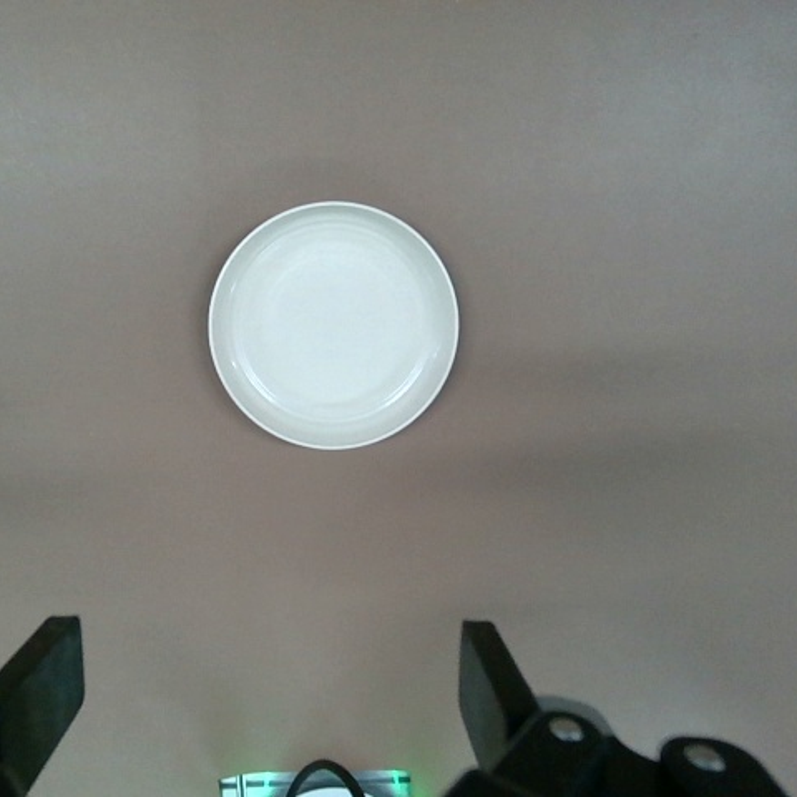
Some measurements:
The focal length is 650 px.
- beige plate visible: yes
